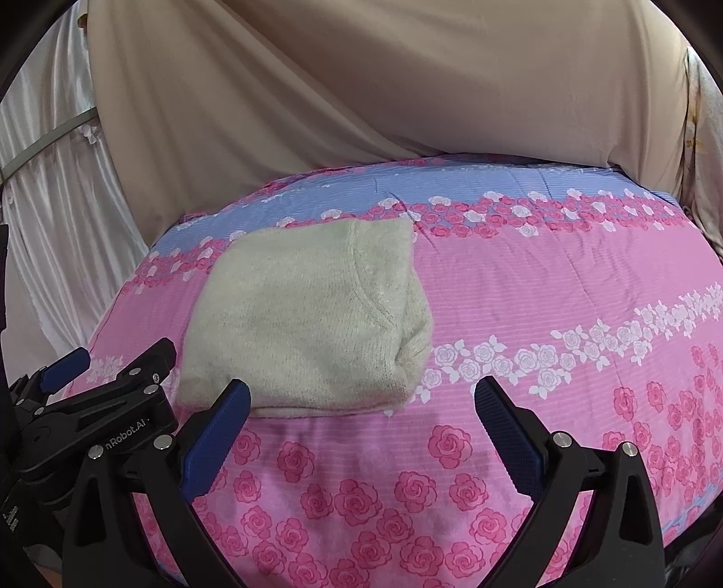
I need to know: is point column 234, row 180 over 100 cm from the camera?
no
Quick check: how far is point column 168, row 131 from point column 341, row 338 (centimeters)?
69.5 cm
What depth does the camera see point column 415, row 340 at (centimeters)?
24.5 cm
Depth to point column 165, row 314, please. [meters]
0.387 m
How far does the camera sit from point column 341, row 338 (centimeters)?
23.4 cm
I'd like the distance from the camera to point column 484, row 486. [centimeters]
18.6 cm
